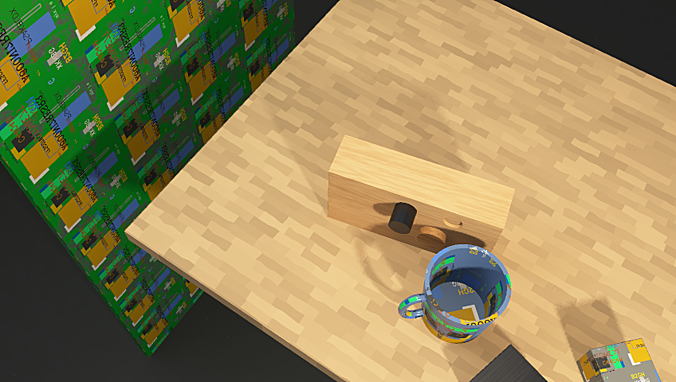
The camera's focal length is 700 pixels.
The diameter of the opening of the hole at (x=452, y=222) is 2.3 cm.
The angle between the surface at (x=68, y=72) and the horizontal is 90 degrees.
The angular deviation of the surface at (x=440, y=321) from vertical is 5 degrees.
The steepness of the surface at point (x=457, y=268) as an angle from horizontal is 85 degrees.
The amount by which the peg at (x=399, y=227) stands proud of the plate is 2.7 cm.
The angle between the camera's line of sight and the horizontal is 60 degrees.
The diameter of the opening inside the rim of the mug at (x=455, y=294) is 8.6 cm.
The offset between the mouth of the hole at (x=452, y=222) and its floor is 0.4 cm.
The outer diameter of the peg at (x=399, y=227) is 2.7 cm.
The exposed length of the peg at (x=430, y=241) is 1.0 cm.
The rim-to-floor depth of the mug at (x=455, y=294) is 8.3 cm.
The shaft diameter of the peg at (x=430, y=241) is 3.4 cm.
